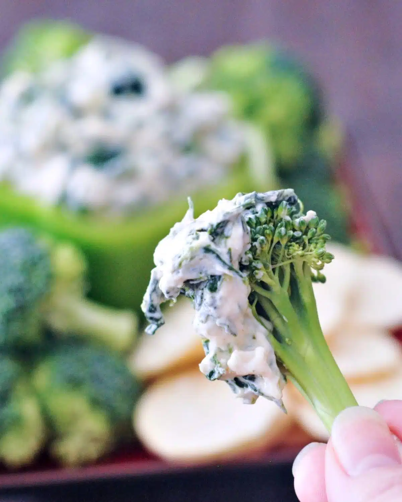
How far back from the lens is the white creamy sauce at x=218, y=294 (meters)?

0.180m.

How far does the camera sit from the round cracker at x=204, y=421 (meters)?

0.285m.

Which of the broccoli floret at x=255, y=298 or the broccoli bud at x=84, y=401 is the shorter distance from the camera?

The broccoli floret.

How far back from the lens is point x=149, y=229 (meters)?

0.320m.

Judging from the image, how far is the broccoli bud at x=84, y=401 from the round cracker at x=204, y=421 (meters)?

0.040m.

For this image, determine the depth of the broccoli stem at x=302, y=339. Use meters.

0.190m.

is point x=6, y=337 closer than 0.48m to the camera
Return a boolean.

True

How much farther than point x=295, y=208 is point x=139, y=199 from the camera (meters)?

0.132m.

